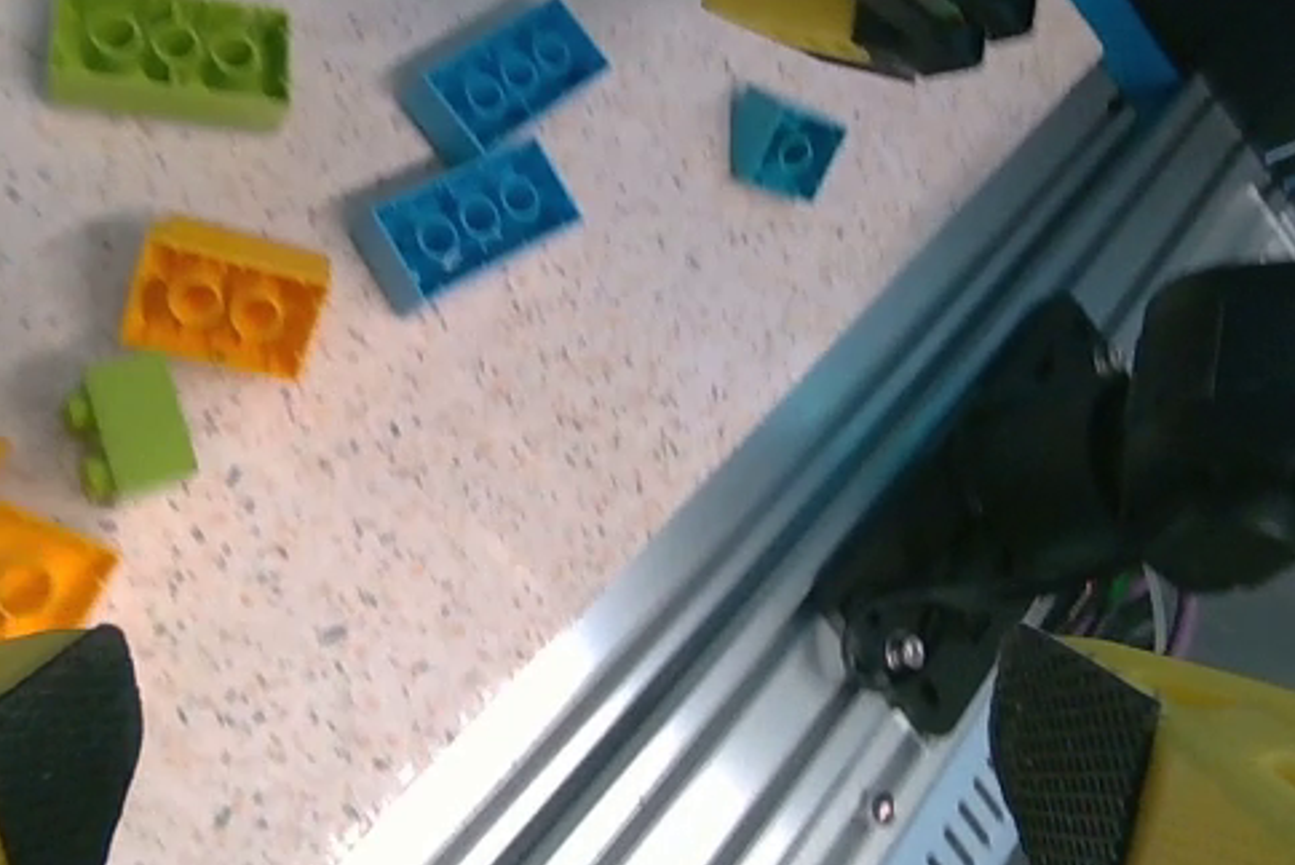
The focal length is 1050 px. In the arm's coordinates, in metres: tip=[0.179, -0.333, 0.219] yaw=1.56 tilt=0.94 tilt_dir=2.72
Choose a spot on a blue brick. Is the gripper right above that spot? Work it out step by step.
Blue brick: pixel (448, 228)
Going straight down, the gripper lands at: (186, 690)
Error right in the image ≈ 0.055 m
Error up in the image ≈ 0.130 m
Image right, in the arm's axes = (cos(yaw), sin(yaw)) = (cos(1.56), sin(1.56)) = (0.011, 1.000)
Image up, in the arm's axes = (-sin(yaw), cos(yaw)) = (-1.000, 0.011)
Move = error right · image right + error up · image up = 0.055 · (0.011, 1.000) + 0.130 · (-1.000, 0.011) = (-0.129, 0.056) m
New position = tip + move = (0.179, -0.333) + (-0.129, 0.056) = (0.050, -0.277) m
Distance to move = √((-0.129)² + 0.056²) = 0.141 m
Lined up (within 0.02 m)? 0.141 ≥ 0.02, so no
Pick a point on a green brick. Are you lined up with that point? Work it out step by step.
Green brick: pixel (137, 52)
Going straight down, the gripper lands at: (186, 690)
Error right in the image ≈ -0.037 m
Error up in the image ≈ 0.165 m
Image right, in the arm's axes = (cos(yaw), sin(yaw)) = (cos(1.56), sin(1.56)) = (0.011, 1.000)
Image up, in the arm's axes = (-sin(yaw), cos(yaw)) = (-1.000, 0.011)
Move = error right · image right + error up · image up = -0.037 · (0.011, 1.000) + 0.165 · (-1.000, 0.011) = (-0.165, -0.035) m
New position = tip + move = (0.179, -0.333) + (-0.165, -0.035) = (0.014, -0.368) m
Distance to move = √((-0.165)² + (-0.035)²) = 0.169 m
Lined up (within 0.02 m)? 0.169 ≥ 0.02, so no
